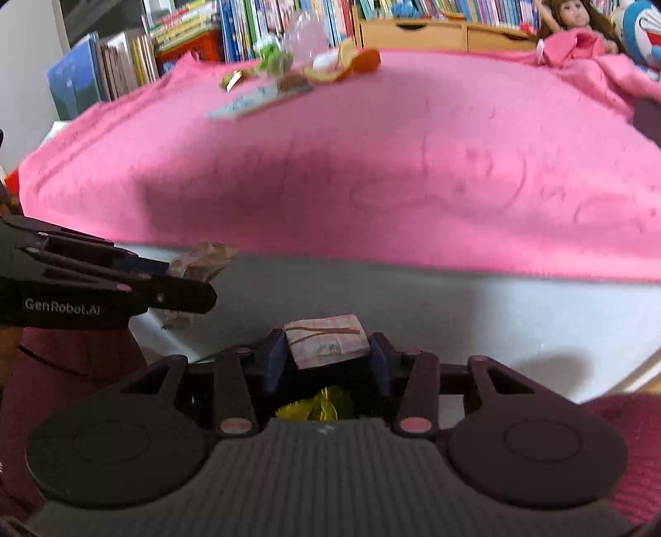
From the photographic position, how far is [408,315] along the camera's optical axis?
31.0 centimetres

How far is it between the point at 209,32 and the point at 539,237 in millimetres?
859

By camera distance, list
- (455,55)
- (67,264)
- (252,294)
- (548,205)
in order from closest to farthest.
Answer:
(67,264) → (548,205) → (252,294) → (455,55)

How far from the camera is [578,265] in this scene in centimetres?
14.8

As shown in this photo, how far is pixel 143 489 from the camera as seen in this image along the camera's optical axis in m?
0.033

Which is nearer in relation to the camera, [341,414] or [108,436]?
[108,436]

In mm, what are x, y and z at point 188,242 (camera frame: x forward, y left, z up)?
(250, 121, 17)

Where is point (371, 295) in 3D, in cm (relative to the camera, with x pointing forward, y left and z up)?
(30.6, -4.4, -3.4)

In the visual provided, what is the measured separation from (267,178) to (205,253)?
61 mm

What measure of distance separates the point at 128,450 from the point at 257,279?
1.004ft

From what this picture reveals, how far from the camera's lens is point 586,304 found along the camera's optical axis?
22.4cm

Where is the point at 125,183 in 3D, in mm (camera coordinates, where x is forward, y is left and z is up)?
(234, 187, 72)

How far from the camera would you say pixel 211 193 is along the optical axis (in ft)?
0.684

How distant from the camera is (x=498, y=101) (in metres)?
0.229

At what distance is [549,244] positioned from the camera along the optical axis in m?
0.149

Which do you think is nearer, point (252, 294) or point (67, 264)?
point (67, 264)

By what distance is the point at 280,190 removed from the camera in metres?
0.190

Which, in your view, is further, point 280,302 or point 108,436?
point 280,302

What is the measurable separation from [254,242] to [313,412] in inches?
10.97

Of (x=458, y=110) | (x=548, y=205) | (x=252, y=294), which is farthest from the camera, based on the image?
(x=252, y=294)

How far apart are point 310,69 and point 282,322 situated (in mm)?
332

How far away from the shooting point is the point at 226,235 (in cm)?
22.9

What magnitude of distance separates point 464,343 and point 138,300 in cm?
31.9
